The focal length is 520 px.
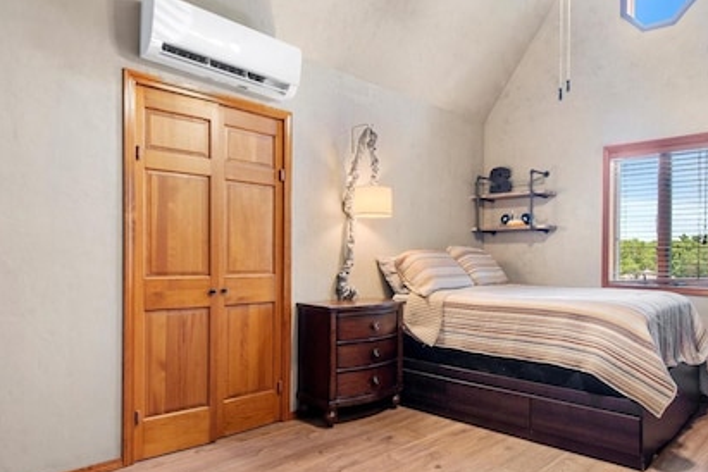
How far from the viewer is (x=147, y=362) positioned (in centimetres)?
299

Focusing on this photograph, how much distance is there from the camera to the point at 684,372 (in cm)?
318

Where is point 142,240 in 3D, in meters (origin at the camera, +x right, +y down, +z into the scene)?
(-1.13, 0.03, 2.98)

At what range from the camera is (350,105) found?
411 cm

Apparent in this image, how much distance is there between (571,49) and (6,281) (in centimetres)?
449

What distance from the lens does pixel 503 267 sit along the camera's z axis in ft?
16.6

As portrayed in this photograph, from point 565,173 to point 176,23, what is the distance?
3355 millimetres

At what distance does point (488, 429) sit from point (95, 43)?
10.3 feet

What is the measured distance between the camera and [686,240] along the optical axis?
3.96 meters

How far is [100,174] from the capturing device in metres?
2.87

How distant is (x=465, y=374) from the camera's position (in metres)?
3.46

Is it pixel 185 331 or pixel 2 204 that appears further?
pixel 185 331

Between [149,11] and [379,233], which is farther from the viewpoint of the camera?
[379,233]

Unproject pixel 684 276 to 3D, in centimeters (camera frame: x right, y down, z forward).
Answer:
(268, 33, 396)

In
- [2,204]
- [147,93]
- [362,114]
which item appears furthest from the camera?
[362,114]

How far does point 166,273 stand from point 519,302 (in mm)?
2130

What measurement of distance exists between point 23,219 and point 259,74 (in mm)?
1501

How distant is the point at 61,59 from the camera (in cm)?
276

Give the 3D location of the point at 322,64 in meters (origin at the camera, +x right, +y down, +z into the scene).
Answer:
(-0.21, -1.24, 3.91)

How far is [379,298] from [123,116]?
2.18m

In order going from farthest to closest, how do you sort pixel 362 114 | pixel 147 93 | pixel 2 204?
pixel 362 114 > pixel 147 93 > pixel 2 204

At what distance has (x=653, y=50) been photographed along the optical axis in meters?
4.10

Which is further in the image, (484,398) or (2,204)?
(484,398)
